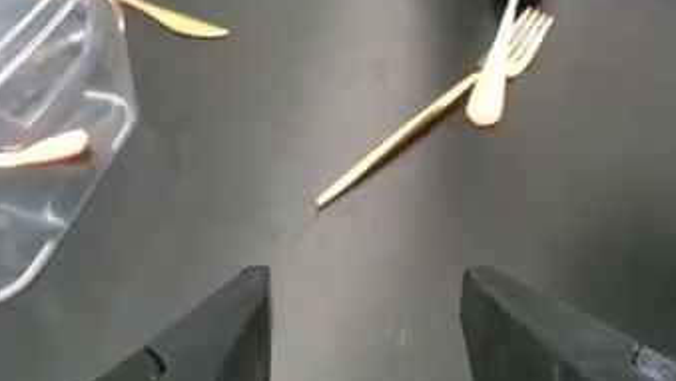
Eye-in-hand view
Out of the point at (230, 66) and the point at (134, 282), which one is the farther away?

The point at (230, 66).

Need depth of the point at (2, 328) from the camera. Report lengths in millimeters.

259 mm.

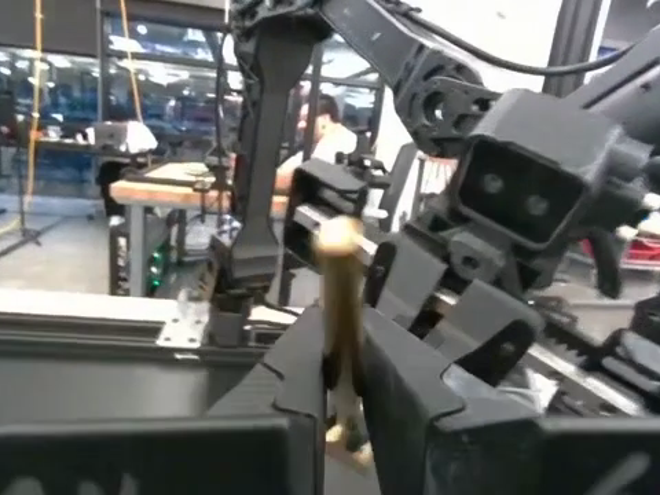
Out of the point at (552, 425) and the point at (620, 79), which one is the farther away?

The point at (620, 79).

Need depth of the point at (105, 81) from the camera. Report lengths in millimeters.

3696 mm.

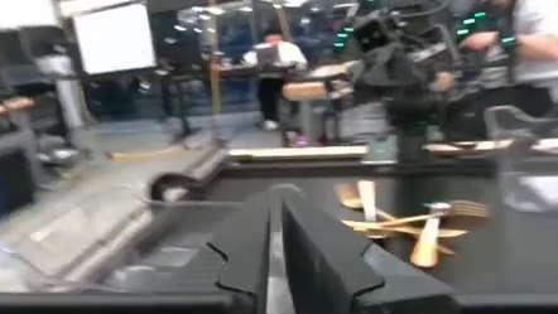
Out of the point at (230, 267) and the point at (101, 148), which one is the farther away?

The point at (101, 148).

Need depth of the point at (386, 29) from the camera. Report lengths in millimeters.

578 mm.

